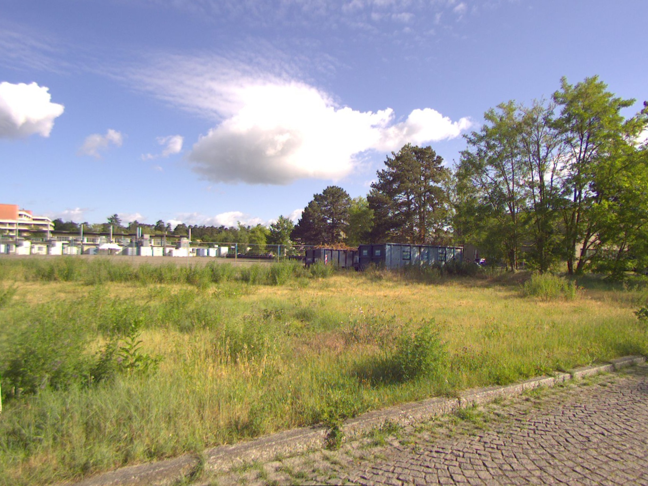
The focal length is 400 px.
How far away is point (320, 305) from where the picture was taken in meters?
9.49

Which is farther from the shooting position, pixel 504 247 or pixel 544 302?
pixel 504 247

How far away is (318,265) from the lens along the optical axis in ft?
60.0

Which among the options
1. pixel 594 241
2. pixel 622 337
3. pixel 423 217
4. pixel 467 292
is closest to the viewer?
pixel 622 337

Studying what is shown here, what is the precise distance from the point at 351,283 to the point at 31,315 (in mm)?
10932

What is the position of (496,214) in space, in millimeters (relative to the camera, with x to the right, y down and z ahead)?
(9904, -1560, 22755)

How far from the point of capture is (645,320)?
7671 millimetres

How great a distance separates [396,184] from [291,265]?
45.4 metres

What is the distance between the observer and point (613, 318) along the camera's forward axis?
23.9 feet

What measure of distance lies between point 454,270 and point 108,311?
18.6m

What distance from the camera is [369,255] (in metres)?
23.0

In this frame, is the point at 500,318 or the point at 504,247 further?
the point at 504,247

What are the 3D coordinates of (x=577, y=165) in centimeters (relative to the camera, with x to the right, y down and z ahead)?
(1150, -339, 1800)

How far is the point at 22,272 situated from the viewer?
52.0 feet

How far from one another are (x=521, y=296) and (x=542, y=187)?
34.1ft

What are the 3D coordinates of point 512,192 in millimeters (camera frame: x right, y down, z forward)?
(10503, -2708, 22159)

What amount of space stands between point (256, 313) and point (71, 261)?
9.70 m

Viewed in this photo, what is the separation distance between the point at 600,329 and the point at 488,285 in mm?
9015

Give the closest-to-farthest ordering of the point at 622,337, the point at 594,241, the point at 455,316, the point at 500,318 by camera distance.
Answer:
the point at 622,337
the point at 500,318
the point at 455,316
the point at 594,241

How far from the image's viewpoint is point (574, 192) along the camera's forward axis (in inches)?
839

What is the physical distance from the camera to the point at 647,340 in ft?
21.9

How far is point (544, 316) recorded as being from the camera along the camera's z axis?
817 centimetres

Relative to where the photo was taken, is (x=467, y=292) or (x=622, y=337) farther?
(x=467, y=292)
